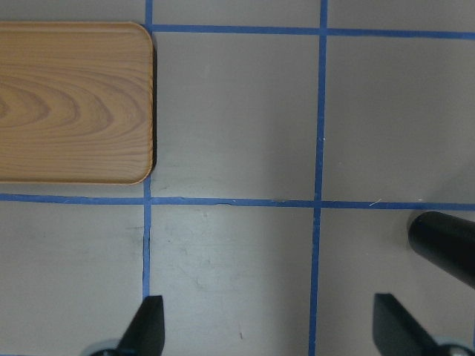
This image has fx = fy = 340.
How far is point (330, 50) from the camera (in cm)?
47.6
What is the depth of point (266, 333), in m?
0.497
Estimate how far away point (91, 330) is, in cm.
49.7
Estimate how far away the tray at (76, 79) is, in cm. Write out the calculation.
True size ≈ 22.0 cm
Edge pixels: (76, 22), (76, 182)
Apparent size = 182 - 22 = 160 px
Depth = focal length * true size / apparent size = 340 * 22.0 / 160 = 46.8 cm
